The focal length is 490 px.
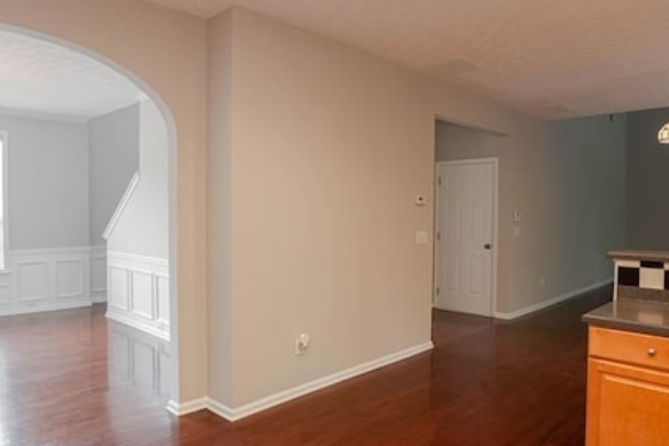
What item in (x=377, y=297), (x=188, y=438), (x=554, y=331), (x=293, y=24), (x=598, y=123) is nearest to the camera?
(x=188, y=438)

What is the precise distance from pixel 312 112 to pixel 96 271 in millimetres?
5362

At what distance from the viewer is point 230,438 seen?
9.97ft

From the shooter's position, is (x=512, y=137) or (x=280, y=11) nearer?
(x=280, y=11)

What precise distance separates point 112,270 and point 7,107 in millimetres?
2678

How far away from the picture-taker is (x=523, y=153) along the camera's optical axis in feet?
22.1

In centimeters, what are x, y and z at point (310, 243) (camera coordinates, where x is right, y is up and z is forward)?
(-19, -16, 383)

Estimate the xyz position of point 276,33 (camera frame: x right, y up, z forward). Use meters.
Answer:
(-0.42, 1.36, 3.53)

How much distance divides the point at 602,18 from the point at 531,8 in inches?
22.9

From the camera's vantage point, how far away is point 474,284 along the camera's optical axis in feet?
22.2

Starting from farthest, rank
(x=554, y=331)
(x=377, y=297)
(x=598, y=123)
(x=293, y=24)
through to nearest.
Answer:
(x=598, y=123)
(x=554, y=331)
(x=377, y=297)
(x=293, y=24)

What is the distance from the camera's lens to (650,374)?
233 cm

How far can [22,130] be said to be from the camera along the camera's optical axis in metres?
6.76

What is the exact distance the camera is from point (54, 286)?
706cm

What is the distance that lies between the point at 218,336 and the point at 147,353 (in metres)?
1.72

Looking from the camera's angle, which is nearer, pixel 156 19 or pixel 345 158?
pixel 156 19

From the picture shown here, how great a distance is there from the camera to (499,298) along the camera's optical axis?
652 centimetres

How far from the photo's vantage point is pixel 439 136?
7029mm

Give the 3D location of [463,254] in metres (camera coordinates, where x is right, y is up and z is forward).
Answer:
(1.77, -0.44, 6.87)

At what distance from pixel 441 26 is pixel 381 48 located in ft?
2.06

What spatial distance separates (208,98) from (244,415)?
2247mm

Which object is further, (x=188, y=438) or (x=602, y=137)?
(x=602, y=137)

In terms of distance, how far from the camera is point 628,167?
976 centimetres
